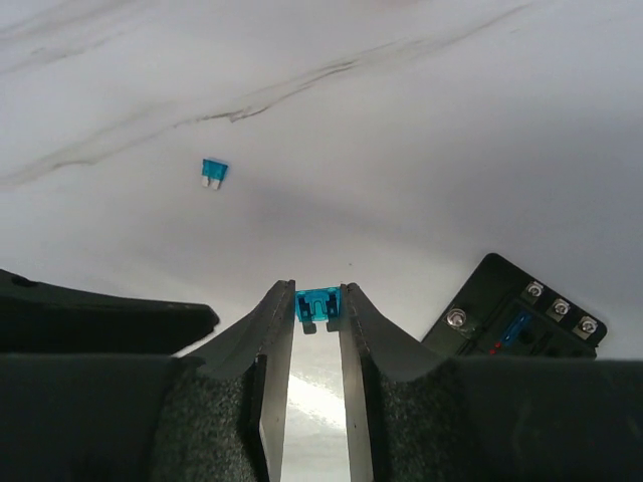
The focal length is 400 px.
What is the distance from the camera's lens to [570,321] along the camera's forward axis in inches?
8.07

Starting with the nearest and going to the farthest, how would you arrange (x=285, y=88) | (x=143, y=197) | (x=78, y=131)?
(x=285, y=88), (x=143, y=197), (x=78, y=131)

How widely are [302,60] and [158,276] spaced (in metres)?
0.19

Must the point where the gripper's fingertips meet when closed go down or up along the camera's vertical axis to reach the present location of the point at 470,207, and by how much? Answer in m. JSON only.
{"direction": "up", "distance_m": 0.039}

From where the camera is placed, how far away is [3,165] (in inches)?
14.06

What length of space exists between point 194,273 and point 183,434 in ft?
0.86

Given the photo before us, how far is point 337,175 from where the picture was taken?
25.5cm

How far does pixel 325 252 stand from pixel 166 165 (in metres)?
0.14

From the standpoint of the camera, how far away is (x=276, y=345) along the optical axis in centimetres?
8.9

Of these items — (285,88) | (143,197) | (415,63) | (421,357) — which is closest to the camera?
(421,357)

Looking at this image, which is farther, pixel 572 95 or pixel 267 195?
pixel 267 195

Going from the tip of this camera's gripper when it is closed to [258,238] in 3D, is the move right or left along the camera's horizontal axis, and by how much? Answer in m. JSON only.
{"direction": "left", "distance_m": 0.039}

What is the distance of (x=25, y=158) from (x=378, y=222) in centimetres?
32.3

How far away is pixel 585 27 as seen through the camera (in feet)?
0.70

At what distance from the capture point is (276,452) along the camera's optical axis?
0.09 m

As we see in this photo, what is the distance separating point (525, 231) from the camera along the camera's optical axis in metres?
0.22

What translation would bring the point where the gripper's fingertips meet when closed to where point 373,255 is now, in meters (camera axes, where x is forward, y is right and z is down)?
(0.098, 0.036, -0.010)

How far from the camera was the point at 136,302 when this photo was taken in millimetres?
176

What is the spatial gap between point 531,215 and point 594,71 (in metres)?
0.08

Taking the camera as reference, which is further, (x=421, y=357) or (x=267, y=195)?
(x=267, y=195)

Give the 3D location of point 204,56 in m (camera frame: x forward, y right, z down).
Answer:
(0.290, -0.089, -0.138)

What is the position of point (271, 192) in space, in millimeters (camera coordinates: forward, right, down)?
(269, -36, -35)

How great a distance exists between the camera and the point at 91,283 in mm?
319

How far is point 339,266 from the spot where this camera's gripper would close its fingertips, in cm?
10.6

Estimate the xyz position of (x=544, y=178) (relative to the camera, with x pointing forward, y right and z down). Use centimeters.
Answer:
(21.8, 12.2, -3.6)

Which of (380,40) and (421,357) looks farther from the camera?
(380,40)

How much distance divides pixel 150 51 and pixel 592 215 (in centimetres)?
32.6
